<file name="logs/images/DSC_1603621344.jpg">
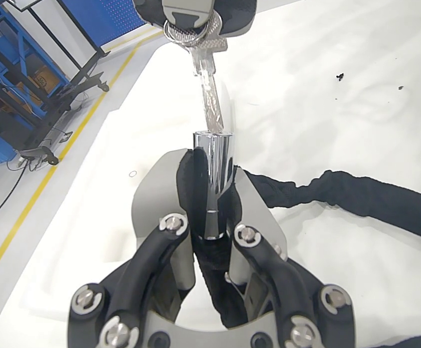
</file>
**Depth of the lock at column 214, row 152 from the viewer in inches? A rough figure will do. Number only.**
5

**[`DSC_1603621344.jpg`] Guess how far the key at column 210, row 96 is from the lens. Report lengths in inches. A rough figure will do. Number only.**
5

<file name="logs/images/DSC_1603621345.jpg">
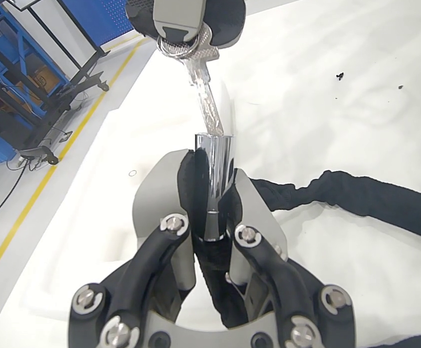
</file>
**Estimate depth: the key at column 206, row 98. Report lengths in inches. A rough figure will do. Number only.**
5

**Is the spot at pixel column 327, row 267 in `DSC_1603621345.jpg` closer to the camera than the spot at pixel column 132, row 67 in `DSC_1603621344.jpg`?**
Yes.

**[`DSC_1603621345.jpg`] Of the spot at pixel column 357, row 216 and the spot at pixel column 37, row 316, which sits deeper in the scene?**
spot at pixel column 37, row 316

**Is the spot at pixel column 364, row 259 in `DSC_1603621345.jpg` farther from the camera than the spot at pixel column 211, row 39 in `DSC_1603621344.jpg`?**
Yes.

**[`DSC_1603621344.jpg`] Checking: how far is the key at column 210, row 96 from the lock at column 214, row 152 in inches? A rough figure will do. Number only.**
1

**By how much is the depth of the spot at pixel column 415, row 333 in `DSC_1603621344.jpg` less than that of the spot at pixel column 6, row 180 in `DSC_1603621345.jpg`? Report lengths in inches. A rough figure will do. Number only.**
79

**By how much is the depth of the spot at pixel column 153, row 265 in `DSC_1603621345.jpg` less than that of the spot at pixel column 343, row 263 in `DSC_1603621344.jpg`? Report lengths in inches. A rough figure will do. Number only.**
4

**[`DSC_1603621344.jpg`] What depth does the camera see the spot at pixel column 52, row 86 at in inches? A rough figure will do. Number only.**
107

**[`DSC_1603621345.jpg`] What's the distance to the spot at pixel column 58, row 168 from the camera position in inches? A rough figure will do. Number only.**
72

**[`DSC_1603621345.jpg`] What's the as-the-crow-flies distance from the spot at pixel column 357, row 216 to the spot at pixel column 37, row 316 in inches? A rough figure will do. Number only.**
14

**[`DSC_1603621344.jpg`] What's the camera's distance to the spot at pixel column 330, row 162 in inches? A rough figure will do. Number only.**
10

